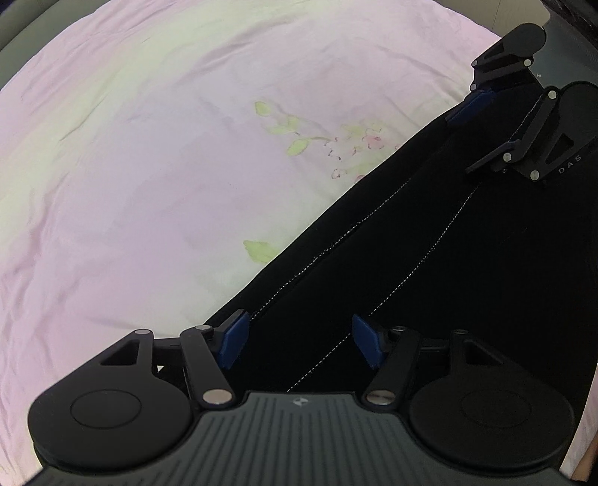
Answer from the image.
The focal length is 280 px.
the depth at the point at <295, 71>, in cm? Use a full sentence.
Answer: Measured from the camera, the point at <295, 71> is 26.3cm away.
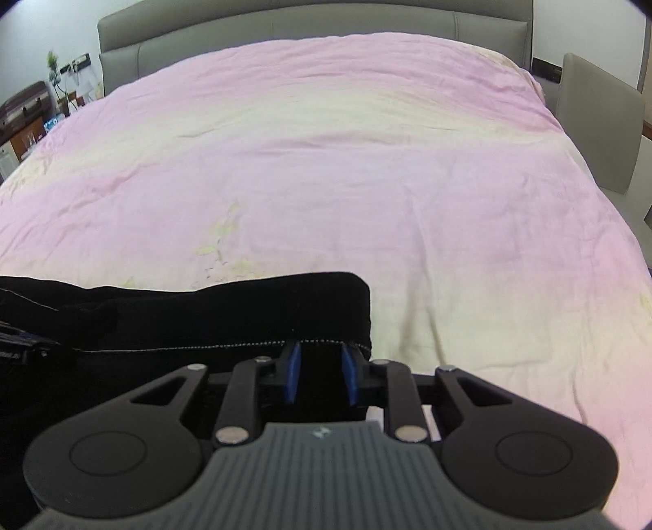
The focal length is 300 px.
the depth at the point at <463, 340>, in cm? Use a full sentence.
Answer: Measured from the camera, the point at <463, 340> is 18.7cm away.
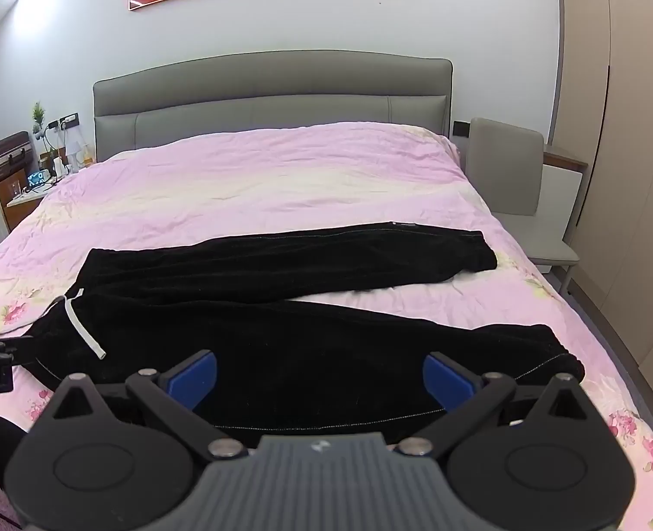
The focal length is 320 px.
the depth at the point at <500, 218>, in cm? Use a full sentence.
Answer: Measured from the camera, the point at <500, 218> is 127.8cm away.
